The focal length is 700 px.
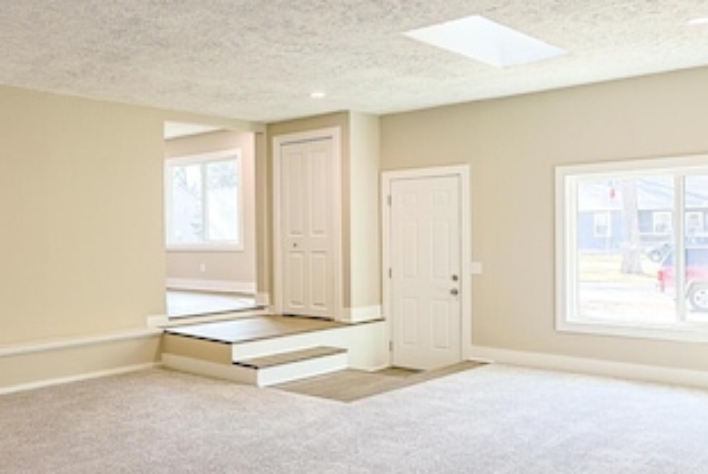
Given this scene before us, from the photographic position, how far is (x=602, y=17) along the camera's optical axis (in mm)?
4768

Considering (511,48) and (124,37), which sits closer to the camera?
(124,37)

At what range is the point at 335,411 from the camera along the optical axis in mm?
5321

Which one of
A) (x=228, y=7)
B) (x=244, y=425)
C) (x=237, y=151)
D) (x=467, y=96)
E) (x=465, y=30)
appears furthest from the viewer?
(x=237, y=151)

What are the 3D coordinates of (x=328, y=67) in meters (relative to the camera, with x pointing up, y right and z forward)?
(1.36, -0.23, 5.72)

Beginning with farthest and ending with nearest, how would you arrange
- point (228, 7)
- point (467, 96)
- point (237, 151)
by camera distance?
1. point (237, 151)
2. point (467, 96)
3. point (228, 7)

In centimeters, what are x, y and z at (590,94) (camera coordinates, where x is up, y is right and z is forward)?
(129, 207, 697)

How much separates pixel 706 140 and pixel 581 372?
2.25 m

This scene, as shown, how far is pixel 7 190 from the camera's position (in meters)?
5.64

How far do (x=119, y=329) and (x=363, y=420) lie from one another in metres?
2.77

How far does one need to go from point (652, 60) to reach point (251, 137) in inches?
198

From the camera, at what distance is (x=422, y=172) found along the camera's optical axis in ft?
26.0

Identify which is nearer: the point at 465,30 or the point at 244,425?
the point at 244,425

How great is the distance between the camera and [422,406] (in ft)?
18.1

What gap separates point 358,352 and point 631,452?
354cm

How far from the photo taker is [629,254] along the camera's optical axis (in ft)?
22.9

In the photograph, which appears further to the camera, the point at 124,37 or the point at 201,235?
the point at 201,235

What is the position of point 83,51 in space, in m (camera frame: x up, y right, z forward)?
(1.34, -1.95, 4.76)

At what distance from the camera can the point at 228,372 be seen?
20.4ft

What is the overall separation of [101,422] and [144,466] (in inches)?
40.2

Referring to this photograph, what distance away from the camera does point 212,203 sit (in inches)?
418

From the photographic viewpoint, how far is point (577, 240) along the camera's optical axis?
7.21 metres

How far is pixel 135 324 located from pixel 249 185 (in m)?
3.58
